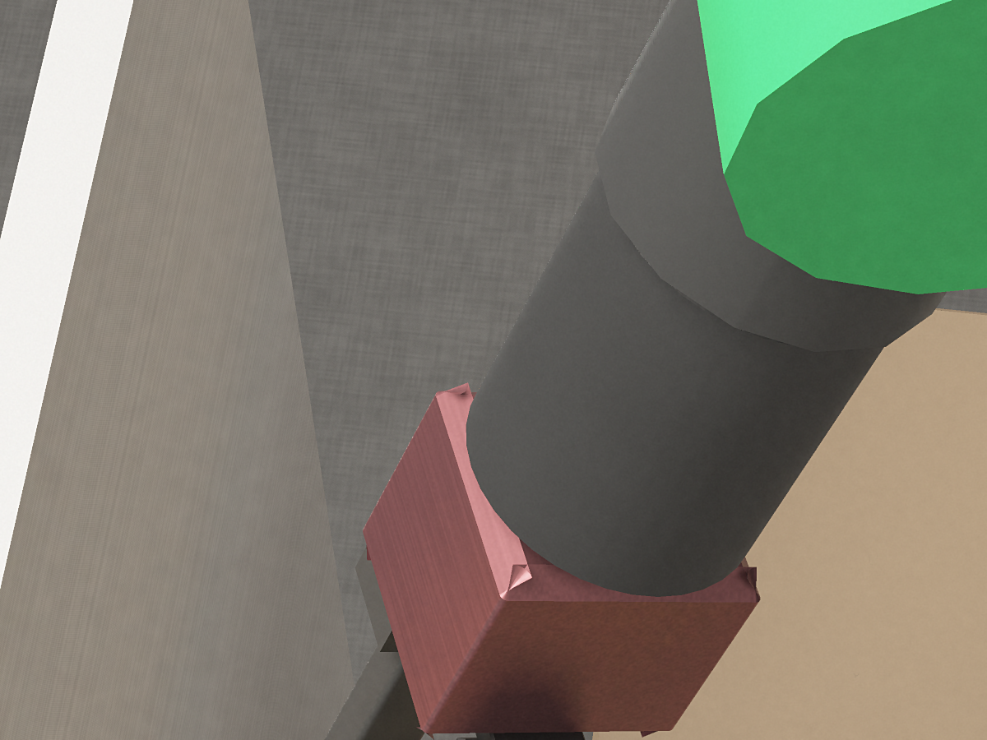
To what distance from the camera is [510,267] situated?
82.68 inches

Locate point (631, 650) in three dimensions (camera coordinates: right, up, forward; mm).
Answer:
(25, -52, 654)

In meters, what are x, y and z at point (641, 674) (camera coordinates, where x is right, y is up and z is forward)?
(0.028, -0.057, 0.662)

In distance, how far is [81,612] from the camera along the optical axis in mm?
952

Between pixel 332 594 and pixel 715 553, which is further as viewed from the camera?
pixel 332 594

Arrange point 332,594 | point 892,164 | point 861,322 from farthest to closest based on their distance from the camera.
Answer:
point 332,594, point 861,322, point 892,164

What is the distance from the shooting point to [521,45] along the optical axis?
2.18 m

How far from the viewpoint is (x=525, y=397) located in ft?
2.03

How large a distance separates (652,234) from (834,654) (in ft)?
1.88

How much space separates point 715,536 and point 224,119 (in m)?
0.50

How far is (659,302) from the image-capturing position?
23.12 inches

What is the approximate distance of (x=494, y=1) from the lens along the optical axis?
2195 mm

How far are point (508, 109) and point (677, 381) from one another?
1.57m

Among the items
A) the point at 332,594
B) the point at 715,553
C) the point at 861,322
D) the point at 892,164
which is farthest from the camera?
the point at 332,594

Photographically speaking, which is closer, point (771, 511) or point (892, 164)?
point (892, 164)

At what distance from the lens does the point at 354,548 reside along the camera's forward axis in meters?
2.01

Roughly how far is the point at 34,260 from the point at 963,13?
1.440ft

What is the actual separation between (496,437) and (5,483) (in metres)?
0.27

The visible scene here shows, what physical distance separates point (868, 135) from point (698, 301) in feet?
0.20

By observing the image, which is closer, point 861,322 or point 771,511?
point 861,322

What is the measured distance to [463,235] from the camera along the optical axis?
83.15 inches

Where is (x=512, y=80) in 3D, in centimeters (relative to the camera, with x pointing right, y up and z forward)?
(1.1, 17.6, 216.5)

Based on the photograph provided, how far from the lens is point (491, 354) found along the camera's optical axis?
81.55 inches
